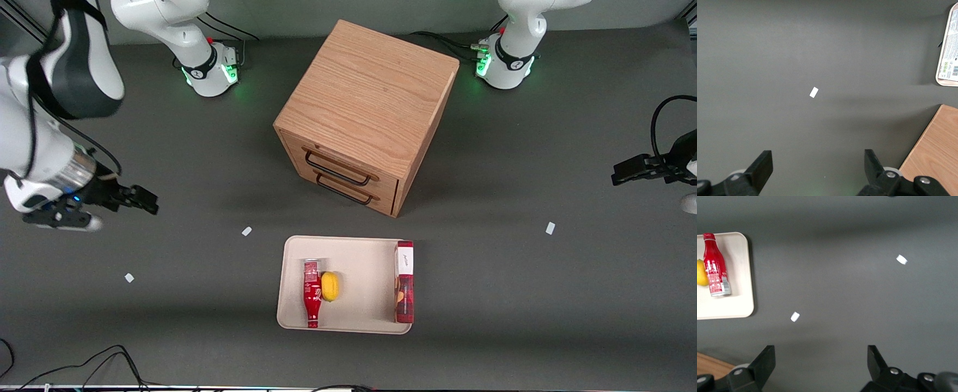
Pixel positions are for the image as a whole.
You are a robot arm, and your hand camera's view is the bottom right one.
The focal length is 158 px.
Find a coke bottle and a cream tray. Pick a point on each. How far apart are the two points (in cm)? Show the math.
Coke bottle: pixel (715, 265), depth: about 45.5 cm
Cream tray: pixel (741, 269), depth: about 49.8 cm
Gap across the image: about 5.2 cm
Depth gap = 49.8 - 45.5 = 4.3 cm
Distance = sqrt(gap across the image^2 + depth gap^2) = sqrt(5.2^2 + 4.3^2) = 6.7 cm
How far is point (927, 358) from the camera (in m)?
0.494
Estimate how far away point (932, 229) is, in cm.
47.3
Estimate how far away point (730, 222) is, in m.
0.495
